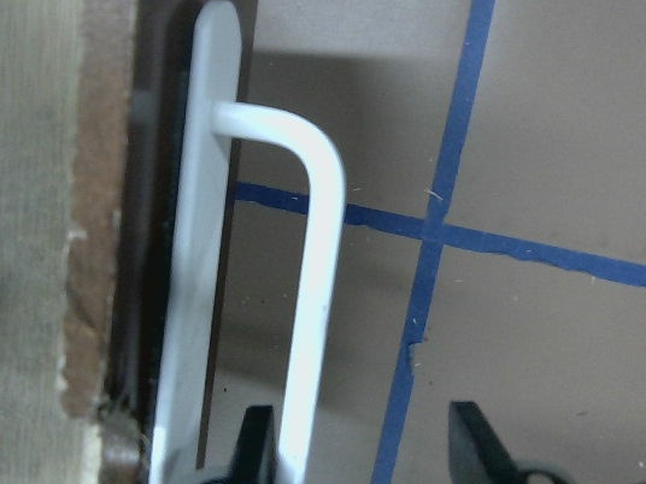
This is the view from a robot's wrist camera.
Is pixel x=146, y=424 or is pixel x=494, y=121 the farther one from the camera? Answer in a sentence.
Answer:
When pixel x=146, y=424 and pixel x=494, y=121 are compared by camera distance, the farther is pixel x=494, y=121.
Is pixel x=186, y=82 or is pixel x=497, y=64 the farther one from the camera? Answer in a sentence.
Answer:
When pixel x=186, y=82 and pixel x=497, y=64 are compared by camera distance, the farther is pixel x=497, y=64.
Is pixel x=34, y=199 or is pixel x=101, y=346 the farther one from the camera? Answer in a sentence.
Answer:
When pixel x=34, y=199 and pixel x=101, y=346 are compared by camera distance, the farther is pixel x=34, y=199.
What's the length of the vector from pixel x=146, y=424 to pixel x=497, y=64? Answer in a sentence.
Answer:
A straight line from pixel x=146, y=424 to pixel x=497, y=64 would be 201mm long.
camera to pixel x=236, y=104 distance pls
Tell me briefly.
Answer:
The picture puts pixel x=236, y=104 at a depth of 147mm.
Measure the straight-line distance from pixel x=236, y=104 to pixel x=494, y=121. Tell me briefly.
Answer:
Measured in 3D, the distance from pixel x=236, y=104 to pixel x=494, y=121 is 143mm.
